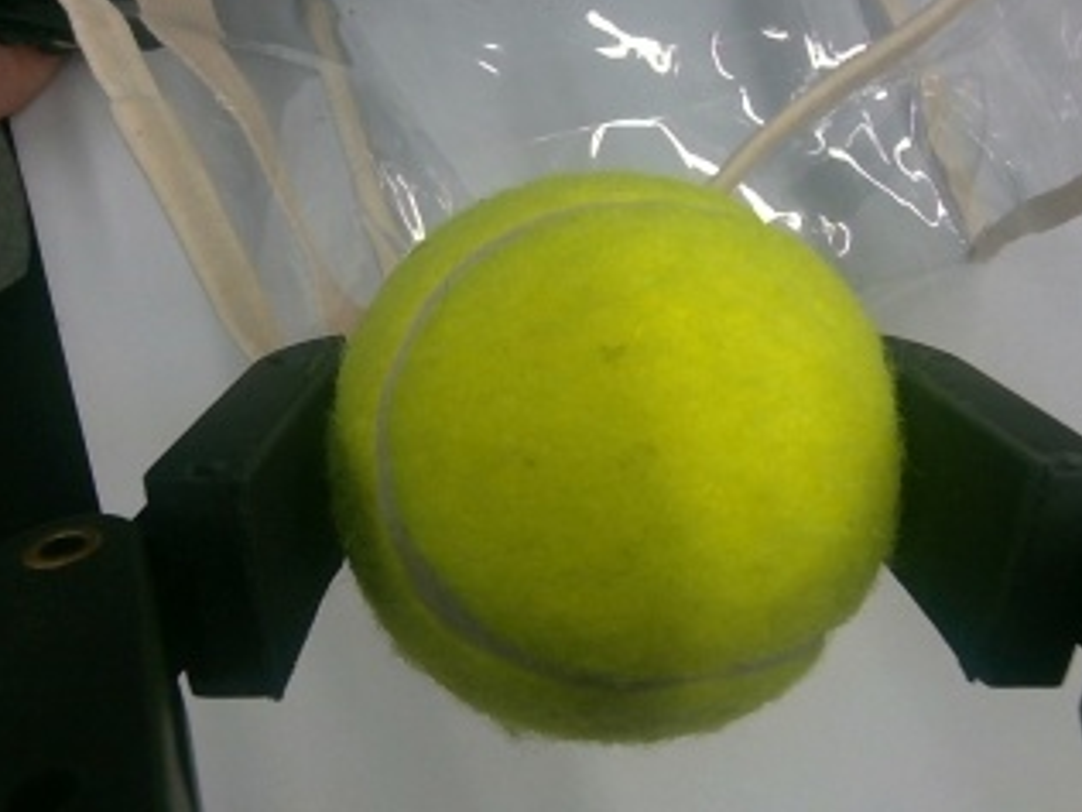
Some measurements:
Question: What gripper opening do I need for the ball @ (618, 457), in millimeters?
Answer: 66 mm

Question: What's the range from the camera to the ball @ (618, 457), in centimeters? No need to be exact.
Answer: 7 cm

